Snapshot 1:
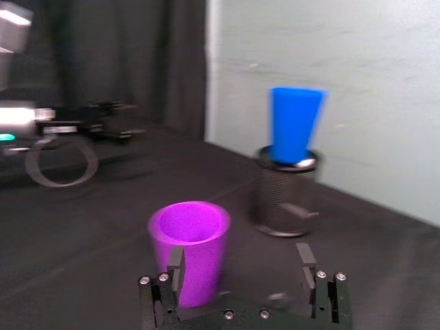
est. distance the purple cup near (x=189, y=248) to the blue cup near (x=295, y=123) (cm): 17.6
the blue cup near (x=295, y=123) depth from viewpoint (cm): 29.7
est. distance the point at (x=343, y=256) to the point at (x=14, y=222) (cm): 42.3
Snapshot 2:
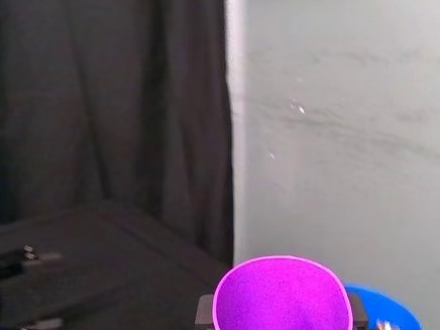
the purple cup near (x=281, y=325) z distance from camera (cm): 16.8
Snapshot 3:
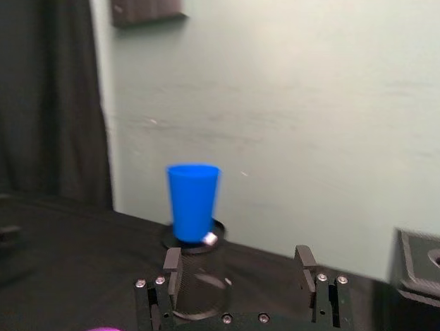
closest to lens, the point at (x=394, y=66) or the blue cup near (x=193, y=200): blue cup near (x=193, y=200)
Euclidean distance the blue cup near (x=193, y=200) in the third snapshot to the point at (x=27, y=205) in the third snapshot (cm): 61.0
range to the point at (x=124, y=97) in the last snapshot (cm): 94.8
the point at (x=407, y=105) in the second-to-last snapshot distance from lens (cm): 61.3
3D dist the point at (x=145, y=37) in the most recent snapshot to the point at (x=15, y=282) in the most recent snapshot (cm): 73.1
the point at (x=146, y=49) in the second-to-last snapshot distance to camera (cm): 82.9
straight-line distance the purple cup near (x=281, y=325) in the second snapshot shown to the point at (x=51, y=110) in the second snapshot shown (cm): 71.9
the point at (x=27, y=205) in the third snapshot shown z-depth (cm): 69.1
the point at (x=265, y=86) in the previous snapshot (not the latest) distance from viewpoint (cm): 86.6
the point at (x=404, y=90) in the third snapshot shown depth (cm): 59.3
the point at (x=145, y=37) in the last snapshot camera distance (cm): 85.5
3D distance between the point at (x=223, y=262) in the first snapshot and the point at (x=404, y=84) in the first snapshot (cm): 60.6
